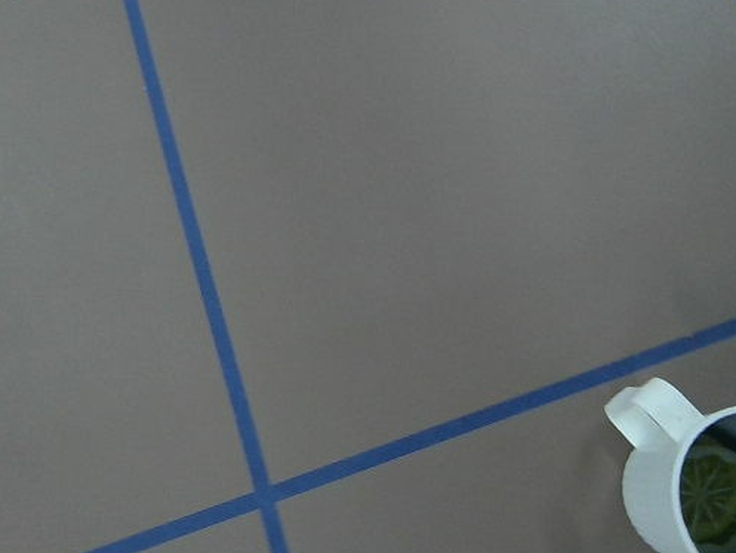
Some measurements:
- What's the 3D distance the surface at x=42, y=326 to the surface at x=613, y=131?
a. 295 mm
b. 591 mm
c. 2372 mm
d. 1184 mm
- a.
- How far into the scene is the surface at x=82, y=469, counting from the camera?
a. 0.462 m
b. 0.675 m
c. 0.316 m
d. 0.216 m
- c.
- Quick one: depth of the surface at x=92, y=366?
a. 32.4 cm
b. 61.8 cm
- a.
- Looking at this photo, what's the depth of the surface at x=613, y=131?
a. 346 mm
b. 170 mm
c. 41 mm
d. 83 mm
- a.
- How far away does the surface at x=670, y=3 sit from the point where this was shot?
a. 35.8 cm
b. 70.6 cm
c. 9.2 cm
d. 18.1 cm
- a.
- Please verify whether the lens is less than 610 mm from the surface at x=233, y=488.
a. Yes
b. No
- a.
